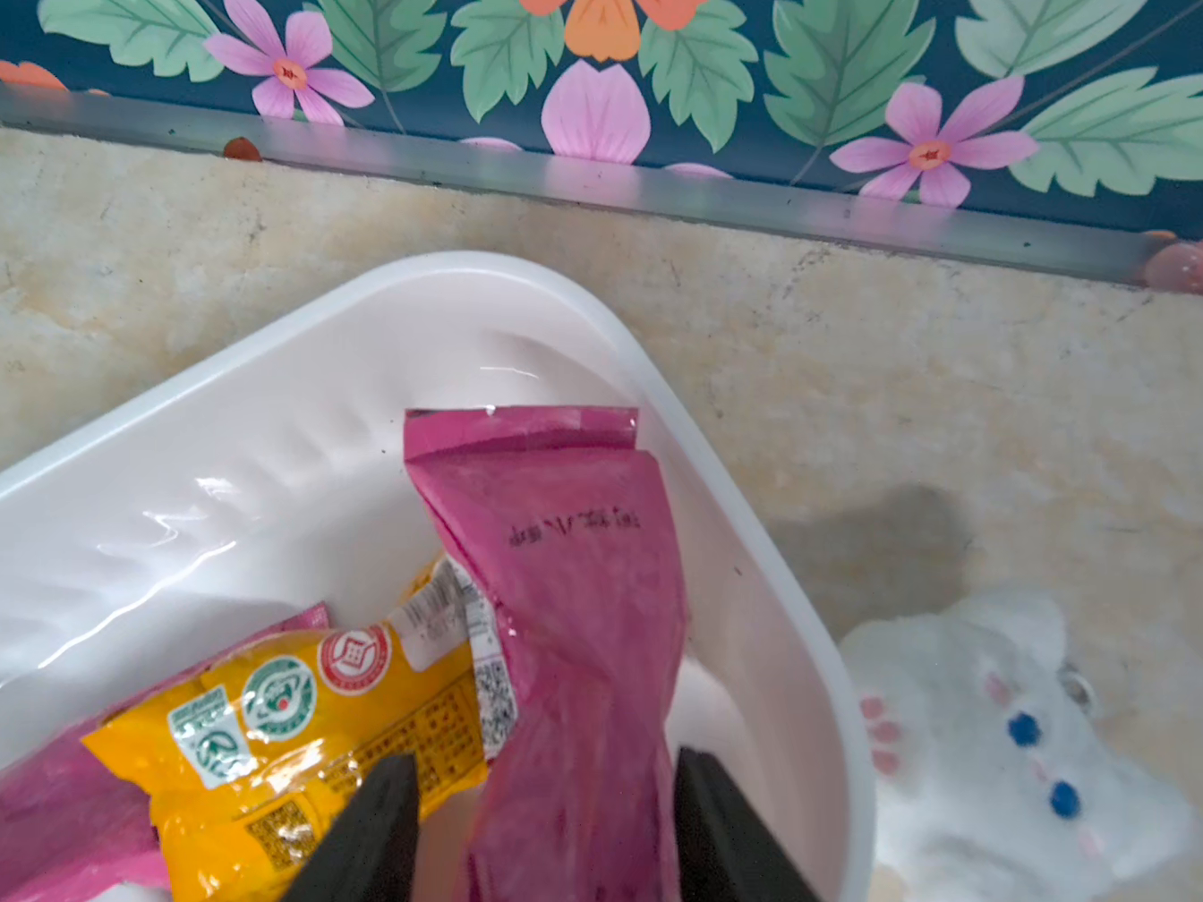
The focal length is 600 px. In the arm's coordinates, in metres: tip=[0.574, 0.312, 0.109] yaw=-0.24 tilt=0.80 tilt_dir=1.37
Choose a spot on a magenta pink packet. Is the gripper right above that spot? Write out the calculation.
Magenta pink packet: at (570, 630)
Where the gripper would land: (524, 790)
Error right in the image ≈ 0.008 m
Error up in the image ≈ 0.023 m
Image right, in the arm's axes = (cos(yaw), sin(yaw)) = (cos(-0.24), sin(-0.24)) = (0.971, -0.238)
Image up, in the arm's axes = (-sin(yaw), cos(yaw)) = (0.238, 0.971)
Move = error right × image right + error up × image up = 0.008 × (0.971, -0.238) + 0.023 × (0.238, 0.971) = (0.013, 0.020) m
Target = tip + move = (0.574, 0.312) + (0.013, 0.020) = (0.587, 0.332) m
Length of the move = √(0.013² + 0.020²) = 0.024 m
Lined up (within 0.02 m)? 0.024 ≥ 0.02, so no
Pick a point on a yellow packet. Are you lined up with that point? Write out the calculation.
Yellow packet: at (293, 760)
Where the gripper would land: (524, 790)
Error right in the image ≈ -0.048 m
Error up in the image ≈ 0.000 m
Image right, in the arm's axes = (cos(yaw), sin(yaw)) = (cos(-0.24), sin(-0.24)) = (0.971, -0.238)
Image up, in the arm's axes = (-sin(yaw), cos(yaw)) = (0.238, 0.971)
Move = error right × image right + error up × image up = -0.048 × (0.971, -0.238) + 0.000 × (0.238, 0.971) = (-0.047, 0.011) m
Target = tip + move = (0.574, 0.312) + (-0.047, 0.011) = (0.527, 0.323) m
Length of the move = √((-0.047)² + 0.011²) = 0.048 m
Lined up (within 0.02 m)? 0.048 ≥ 0.02, so no
